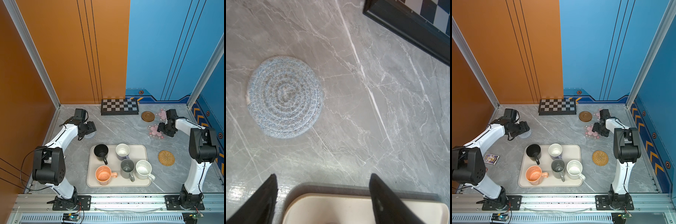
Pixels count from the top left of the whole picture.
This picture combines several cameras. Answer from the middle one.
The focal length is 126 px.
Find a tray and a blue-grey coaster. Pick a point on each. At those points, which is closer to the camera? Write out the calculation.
Tray: at (343, 205), depth ~ 21.5 cm
Blue-grey coaster: at (284, 97), depth ~ 17.8 cm
Depths: 17.8 < 21.5
Closer to the camera: blue-grey coaster
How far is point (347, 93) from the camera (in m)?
0.21
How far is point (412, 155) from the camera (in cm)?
27.0
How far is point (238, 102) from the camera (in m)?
0.17
